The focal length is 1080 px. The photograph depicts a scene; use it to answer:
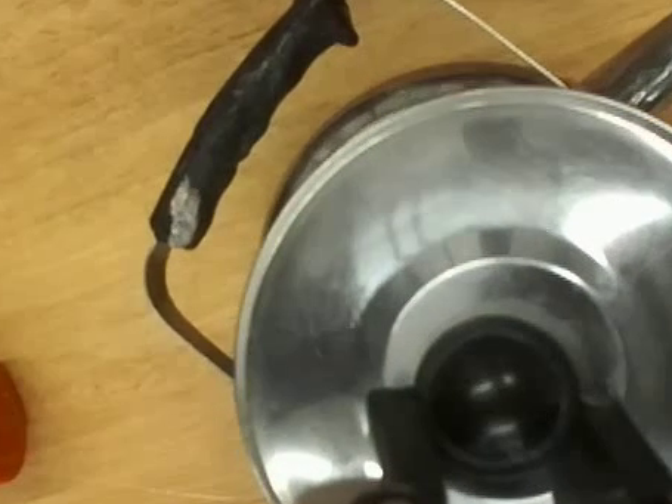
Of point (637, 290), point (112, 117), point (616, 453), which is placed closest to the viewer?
point (616, 453)

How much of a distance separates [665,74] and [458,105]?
10.5 cm

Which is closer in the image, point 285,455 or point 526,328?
point 526,328

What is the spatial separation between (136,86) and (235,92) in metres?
0.08

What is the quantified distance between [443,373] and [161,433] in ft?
0.68

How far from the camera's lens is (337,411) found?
18.7cm

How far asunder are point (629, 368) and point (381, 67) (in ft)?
0.59

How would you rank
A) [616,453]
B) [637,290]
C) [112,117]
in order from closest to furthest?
[616,453] → [637,290] → [112,117]

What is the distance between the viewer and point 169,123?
0.34m

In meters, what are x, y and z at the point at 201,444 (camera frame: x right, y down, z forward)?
(-0.045, 0.064, 0.355)

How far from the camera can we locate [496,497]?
0.564 ft

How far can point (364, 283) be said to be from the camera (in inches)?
7.18

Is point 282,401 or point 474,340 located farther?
point 282,401

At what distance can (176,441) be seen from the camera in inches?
14.00

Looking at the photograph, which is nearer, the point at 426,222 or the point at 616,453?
the point at 616,453

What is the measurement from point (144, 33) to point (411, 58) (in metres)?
0.08

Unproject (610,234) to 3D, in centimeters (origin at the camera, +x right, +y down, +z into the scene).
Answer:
(4.4, -0.3, 17.5)

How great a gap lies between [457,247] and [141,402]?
0.20m

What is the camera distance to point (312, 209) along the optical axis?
0.18 meters

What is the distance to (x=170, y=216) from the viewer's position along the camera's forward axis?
28.1 cm

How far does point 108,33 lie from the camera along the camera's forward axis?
1.124 feet

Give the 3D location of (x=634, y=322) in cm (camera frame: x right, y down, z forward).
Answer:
(4.8, 1.2, 17.5)

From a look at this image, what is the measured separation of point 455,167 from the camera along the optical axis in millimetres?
179
